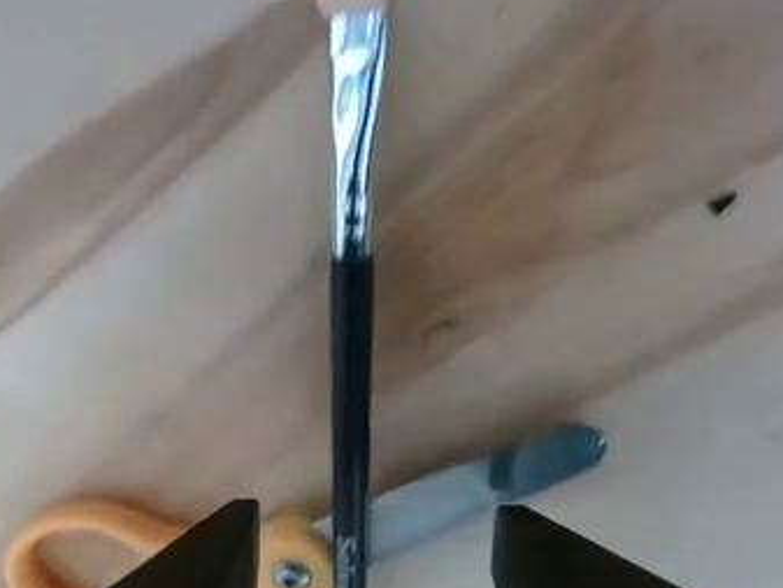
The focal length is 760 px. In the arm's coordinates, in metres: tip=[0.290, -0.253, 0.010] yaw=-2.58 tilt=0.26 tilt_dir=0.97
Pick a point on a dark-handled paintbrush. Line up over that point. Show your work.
Dark-handled paintbrush: pixel (347, 426)
Going straight down, the gripper lands at: (398, 460)
Offset right in the image ~ -0.008 m
Offset up in the image ~ 0.008 m
Image right, in the arm's axes = (cos(yaw), sin(yaw)) = (cos(-2.58), sin(-2.58)) = (-0.846, -0.533)
Image up, in the arm's axes = (-sin(yaw), cos(yaw)) = (0.533, -0.846)
Move = offset right * image right + offset up * image up = -0.008 * (-0.846, -0.533) + 0.008 * (0.533, -0.846) = (0.011, -0.003) m
New position = tip + move = (0.290, -0.253) + (0.011, -0.003) = (0.301, -0.256) m
Distance to move = sqrt(0.011**2 + (-0.003)**2) = 0.011 m
Lined up to begin with (within 0.02 m)? 0.011 < 0.02, so yes
